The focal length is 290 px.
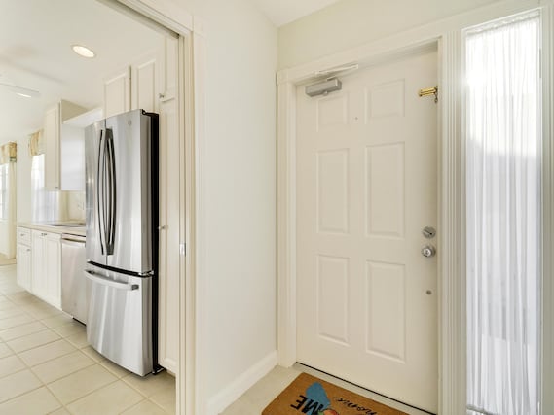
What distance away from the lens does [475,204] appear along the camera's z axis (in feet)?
5.02

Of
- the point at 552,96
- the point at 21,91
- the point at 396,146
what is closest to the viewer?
the point at 552,96

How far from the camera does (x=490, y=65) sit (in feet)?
4.92

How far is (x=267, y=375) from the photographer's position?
2.02 m

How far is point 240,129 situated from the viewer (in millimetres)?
1848

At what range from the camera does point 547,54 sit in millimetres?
1362

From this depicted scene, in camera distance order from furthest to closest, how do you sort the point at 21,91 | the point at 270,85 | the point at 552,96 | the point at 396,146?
the point at 21,91
the point at 270,85
the point at 396,146
the point at 552,96

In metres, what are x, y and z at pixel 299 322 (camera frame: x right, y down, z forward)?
(0.17, 0.87, 2.17)

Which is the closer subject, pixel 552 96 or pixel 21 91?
pixel 552 96

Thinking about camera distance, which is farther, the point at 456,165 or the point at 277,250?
the point at 277,250

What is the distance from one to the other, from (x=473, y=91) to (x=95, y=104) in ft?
12.8

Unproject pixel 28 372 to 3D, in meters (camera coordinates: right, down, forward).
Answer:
(-1.81, 1.20, 2.00)

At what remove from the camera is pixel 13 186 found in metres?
5.58

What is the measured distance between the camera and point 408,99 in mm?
1745

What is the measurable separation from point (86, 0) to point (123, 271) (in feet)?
5.94

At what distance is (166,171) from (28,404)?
1.67 m

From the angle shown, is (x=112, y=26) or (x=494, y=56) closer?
(x=494, y=56)

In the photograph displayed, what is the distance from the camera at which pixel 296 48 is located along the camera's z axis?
2.11 meters

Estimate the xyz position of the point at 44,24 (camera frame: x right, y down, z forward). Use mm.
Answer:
(-1705, -1339, 2014)

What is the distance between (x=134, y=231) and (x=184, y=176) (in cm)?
72

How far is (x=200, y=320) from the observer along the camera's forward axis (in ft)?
5.06

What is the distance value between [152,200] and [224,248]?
2.18 ft

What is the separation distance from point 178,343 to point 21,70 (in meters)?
3.14
